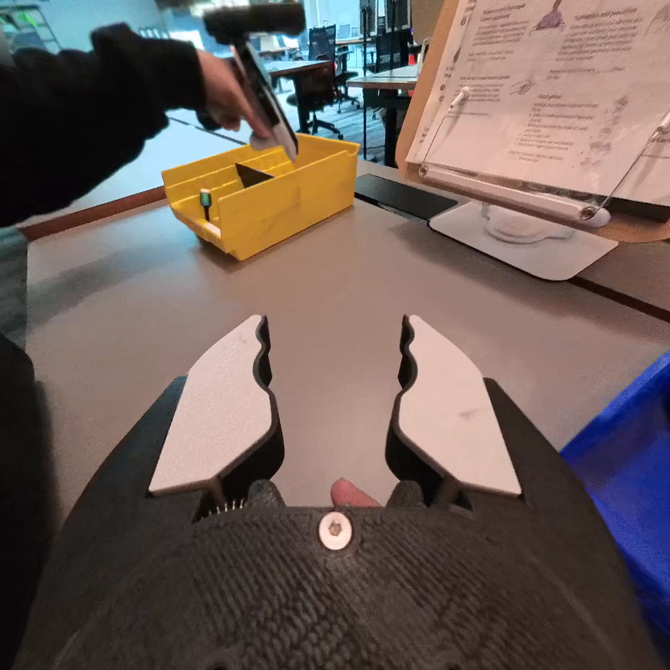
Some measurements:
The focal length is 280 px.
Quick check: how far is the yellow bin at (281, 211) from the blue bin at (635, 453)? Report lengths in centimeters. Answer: approx 48.9 cm
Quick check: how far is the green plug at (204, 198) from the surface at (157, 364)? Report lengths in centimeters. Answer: approx 35.1 cm
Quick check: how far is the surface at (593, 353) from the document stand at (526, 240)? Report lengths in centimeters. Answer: approx 20.5 cm
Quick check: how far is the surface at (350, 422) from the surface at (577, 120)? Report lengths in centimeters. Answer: approx 36.1 cm
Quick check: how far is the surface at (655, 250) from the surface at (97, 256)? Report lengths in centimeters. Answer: approx 87.4 cm
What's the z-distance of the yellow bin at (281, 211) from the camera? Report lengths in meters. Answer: Its depth is about 0.451 m.
